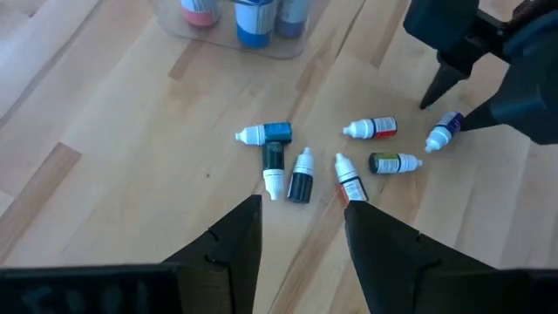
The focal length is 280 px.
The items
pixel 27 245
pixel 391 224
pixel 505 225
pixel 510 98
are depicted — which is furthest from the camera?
pixel 505 225

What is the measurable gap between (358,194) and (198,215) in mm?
136

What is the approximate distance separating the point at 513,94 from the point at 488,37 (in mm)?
61

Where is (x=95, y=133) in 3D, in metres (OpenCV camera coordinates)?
(-0.160, -0.022, 0.240)

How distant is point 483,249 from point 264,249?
8.01 inches

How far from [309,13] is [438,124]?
0.172 m

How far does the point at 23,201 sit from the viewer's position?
0.729 ft

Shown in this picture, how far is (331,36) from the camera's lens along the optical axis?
0.290 metres

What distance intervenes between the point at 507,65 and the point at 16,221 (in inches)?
19.34

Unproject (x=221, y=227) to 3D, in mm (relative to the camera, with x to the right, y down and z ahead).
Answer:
(-16, 18, 77)

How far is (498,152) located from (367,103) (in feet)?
0.473

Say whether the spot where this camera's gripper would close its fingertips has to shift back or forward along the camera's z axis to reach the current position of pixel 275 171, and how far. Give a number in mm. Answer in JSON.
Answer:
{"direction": "forward", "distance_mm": 128}

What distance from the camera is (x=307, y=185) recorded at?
23.9cm

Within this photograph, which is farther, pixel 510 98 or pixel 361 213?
pixel 510 98

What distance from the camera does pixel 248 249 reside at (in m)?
0.075

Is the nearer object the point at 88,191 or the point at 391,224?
the point at 391,224

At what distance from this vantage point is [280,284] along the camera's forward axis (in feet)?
0.760

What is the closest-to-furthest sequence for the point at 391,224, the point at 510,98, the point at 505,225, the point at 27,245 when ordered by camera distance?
the point at 391,224, the point at 510,98, the point at 27,245, the point at 505,225

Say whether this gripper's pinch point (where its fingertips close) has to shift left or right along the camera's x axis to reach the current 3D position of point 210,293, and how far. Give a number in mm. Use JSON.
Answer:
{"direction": "left", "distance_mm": 22}

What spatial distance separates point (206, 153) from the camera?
248mm

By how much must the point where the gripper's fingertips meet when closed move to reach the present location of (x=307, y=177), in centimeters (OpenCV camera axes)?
(1.2, -0.4, 13.0)

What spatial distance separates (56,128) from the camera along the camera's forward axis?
9.33 inches

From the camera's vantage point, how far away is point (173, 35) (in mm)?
269

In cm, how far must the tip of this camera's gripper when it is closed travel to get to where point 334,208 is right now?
14.8

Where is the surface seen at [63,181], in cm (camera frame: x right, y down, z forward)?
(-17.9, 1.8, 22.9)

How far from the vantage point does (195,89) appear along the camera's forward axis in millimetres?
259

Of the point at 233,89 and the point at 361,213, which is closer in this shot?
the point at 361,213
